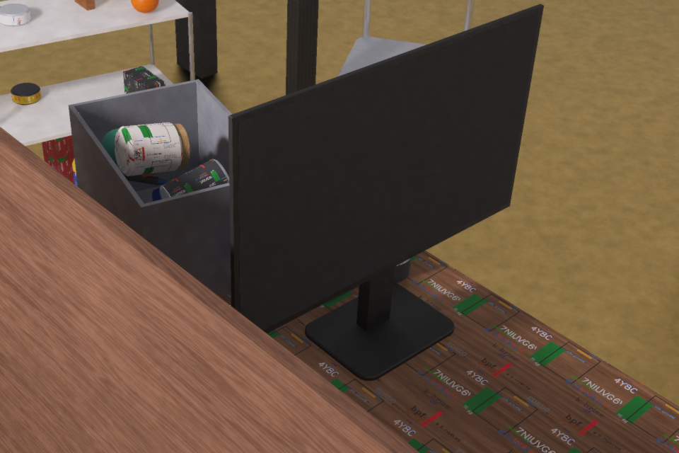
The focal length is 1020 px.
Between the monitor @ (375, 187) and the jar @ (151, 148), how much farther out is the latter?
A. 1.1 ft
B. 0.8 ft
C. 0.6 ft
B

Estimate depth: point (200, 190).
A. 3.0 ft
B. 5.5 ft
B

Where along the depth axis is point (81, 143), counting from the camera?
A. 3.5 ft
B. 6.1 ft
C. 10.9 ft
B

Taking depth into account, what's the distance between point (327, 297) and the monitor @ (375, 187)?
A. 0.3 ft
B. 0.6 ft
B

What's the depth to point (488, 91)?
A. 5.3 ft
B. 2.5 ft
A

